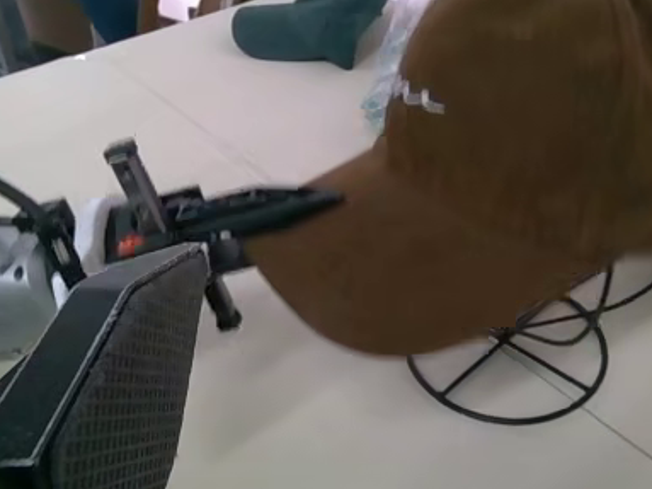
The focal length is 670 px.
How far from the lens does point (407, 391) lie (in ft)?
1.32

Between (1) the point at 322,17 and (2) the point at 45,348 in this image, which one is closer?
(2) the point at 45,348

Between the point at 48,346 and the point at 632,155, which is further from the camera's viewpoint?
the point at 632,155

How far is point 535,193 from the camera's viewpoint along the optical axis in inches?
12.13

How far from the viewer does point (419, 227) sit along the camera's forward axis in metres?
0.33

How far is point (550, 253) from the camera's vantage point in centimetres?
31.5

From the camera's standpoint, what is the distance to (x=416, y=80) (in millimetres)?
323

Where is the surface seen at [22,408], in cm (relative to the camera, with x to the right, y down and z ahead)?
(-2.8, 1.5, 6.2)

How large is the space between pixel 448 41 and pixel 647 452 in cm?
23.9

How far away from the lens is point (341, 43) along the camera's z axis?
78.2cm

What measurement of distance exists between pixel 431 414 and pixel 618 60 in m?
0.22

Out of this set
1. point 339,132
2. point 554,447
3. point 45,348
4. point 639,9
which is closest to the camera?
point 45,348

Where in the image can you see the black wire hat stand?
(523, 372)

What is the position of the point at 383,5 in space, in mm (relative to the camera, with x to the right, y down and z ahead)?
(73, -300, 830)

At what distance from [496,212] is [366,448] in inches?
5.95

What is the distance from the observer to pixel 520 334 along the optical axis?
0.43m

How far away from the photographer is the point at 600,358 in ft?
1.34

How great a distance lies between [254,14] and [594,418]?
63.0cm
